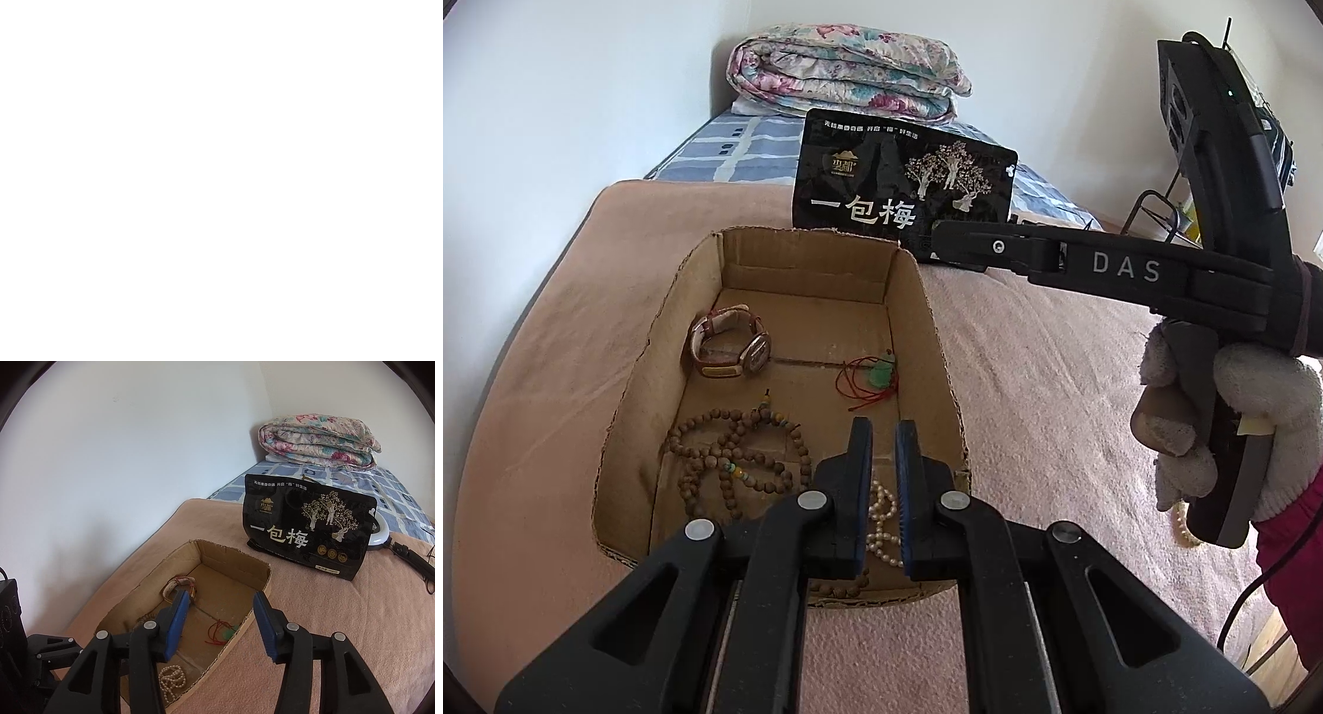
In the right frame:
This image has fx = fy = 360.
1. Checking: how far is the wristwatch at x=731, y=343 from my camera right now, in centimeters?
about 26.0 cm
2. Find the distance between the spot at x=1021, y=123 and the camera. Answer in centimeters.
about 141.9 cm
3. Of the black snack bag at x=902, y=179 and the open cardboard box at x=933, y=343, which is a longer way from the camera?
the black snack bag
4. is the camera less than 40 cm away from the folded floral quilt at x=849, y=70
no
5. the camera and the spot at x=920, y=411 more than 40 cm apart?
no
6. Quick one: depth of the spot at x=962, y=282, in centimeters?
about 39.5 cm
